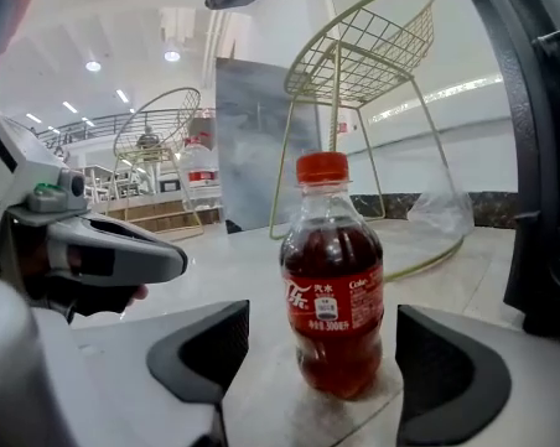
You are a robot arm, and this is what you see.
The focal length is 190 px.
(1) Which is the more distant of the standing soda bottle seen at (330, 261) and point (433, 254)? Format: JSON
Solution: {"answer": "point (433, 254)"}
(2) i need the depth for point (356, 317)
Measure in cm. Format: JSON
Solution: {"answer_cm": 7.9}
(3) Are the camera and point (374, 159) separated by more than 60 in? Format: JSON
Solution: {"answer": false}
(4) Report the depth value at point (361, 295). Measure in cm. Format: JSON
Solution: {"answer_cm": 7.8}
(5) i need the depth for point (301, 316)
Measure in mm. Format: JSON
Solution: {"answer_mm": 89}
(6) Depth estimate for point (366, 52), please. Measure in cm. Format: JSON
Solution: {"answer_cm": 26.4}
